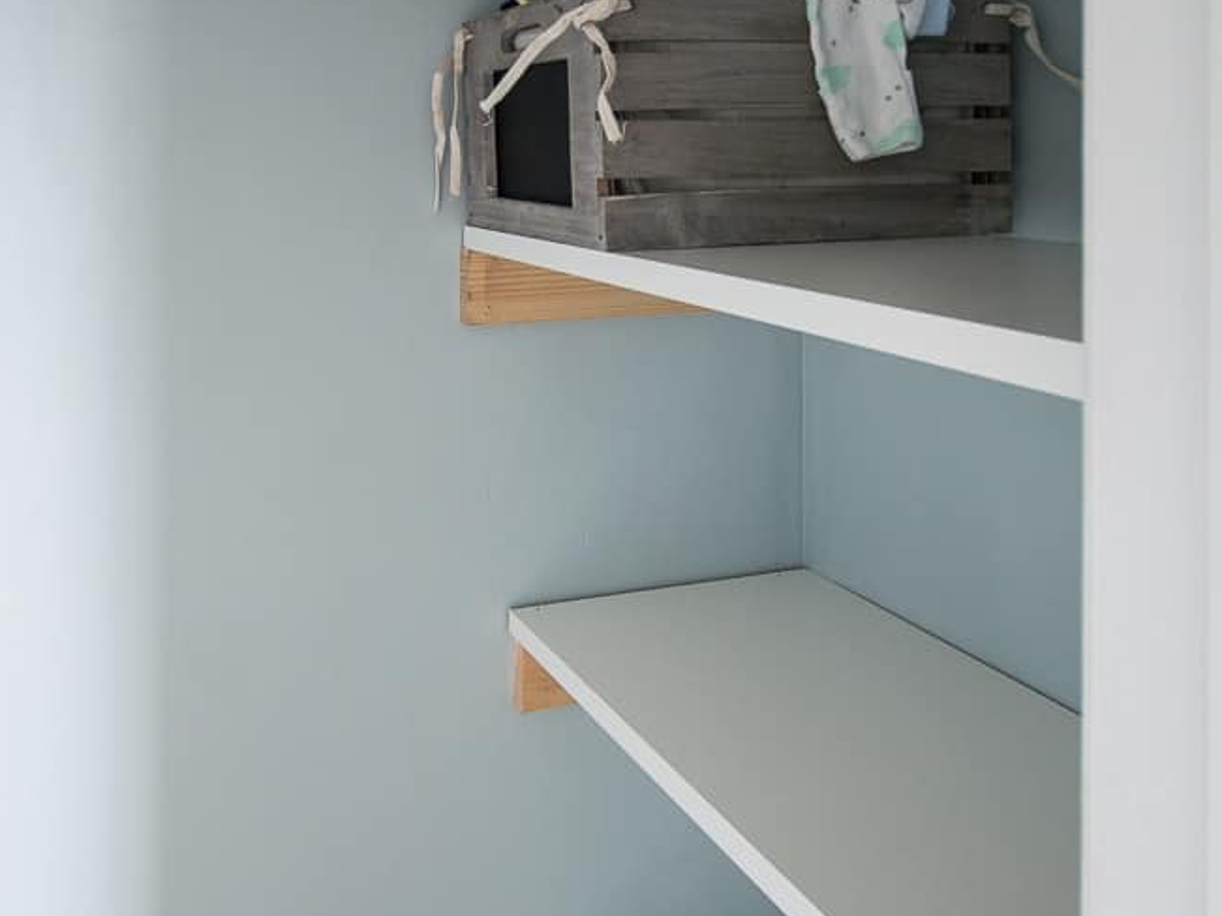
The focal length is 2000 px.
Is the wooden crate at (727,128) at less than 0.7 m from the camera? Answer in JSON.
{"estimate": false}
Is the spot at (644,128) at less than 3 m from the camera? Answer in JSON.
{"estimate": true}
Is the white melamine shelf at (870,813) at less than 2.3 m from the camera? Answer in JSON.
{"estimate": true}
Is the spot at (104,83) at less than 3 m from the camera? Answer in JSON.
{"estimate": true}
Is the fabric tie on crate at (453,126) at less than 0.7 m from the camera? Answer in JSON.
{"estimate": false}
